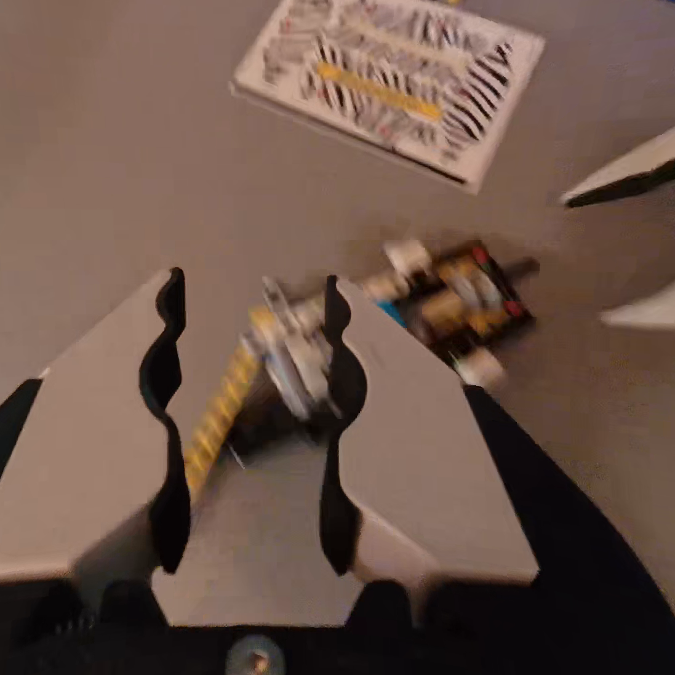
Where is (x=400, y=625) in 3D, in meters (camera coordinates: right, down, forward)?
(0.006, 0.033, 0.059)

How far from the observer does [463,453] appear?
0.276 feet

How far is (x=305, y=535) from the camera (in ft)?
0.719

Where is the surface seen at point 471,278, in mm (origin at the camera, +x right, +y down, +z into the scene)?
(52, -25, 215)

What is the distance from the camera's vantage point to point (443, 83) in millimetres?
284

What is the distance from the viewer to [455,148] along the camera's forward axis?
0.275 m

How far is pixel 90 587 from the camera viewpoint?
60mm

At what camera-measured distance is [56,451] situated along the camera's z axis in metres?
0.073

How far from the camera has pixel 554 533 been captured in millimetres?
73

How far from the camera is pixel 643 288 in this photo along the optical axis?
10.47 inches

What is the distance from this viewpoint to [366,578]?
7.8 centimetres
